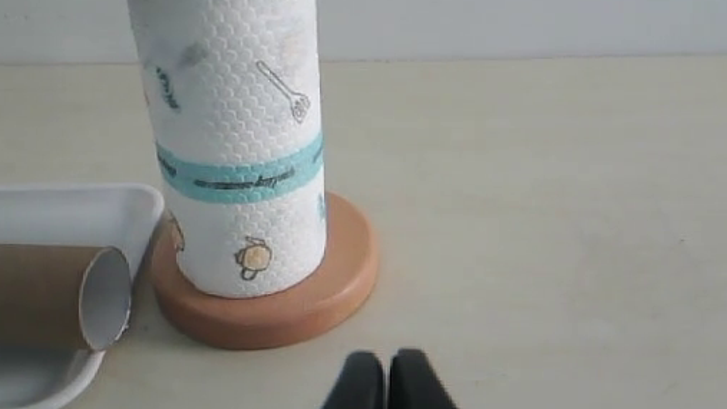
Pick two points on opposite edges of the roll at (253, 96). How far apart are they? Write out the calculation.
True span: about 7.5 cm
Edge pixels: (146, 101), (319, 93)
Span in pixels = sqrt((319 - 146)^2 + (101 - 93)^2) = 173 px
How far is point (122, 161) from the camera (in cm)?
52.7
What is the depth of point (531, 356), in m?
0.358
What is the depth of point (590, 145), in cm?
53.5
